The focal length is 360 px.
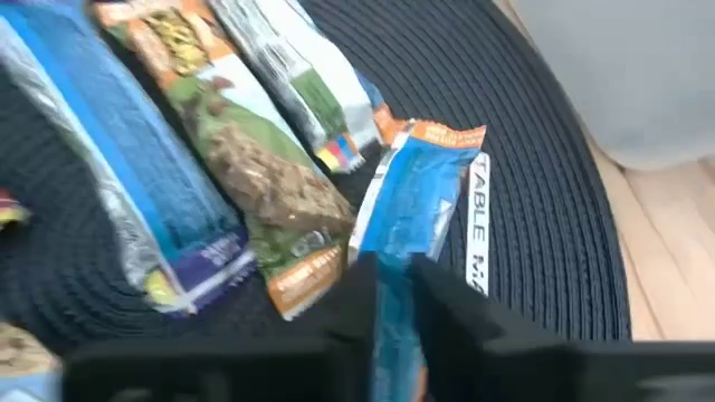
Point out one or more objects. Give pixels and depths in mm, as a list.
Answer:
- blue-wrapped granola bar [412, 207]: 113 mm

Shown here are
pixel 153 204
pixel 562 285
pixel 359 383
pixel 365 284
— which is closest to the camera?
pixel 359 383

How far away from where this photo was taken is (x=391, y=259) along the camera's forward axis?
4.09 inches

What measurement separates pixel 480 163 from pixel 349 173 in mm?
60

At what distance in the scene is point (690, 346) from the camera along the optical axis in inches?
1.38

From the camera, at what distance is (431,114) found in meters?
0.163

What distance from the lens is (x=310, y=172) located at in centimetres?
12.7

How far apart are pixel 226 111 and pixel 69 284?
0.079 meters

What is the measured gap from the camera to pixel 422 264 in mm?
95

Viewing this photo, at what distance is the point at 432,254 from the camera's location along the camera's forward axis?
0.348ft

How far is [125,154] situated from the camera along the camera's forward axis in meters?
0.120

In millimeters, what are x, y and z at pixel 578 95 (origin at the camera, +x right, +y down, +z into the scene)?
(106, -52, 173)

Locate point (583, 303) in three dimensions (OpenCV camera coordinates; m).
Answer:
(0.094, 0.041, 0.150)

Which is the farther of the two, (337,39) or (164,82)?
(337,39)

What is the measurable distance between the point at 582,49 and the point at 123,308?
21.4 centimetres

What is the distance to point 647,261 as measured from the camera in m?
0.162

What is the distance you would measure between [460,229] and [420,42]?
92 millimetres

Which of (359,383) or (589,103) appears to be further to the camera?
(589,103)
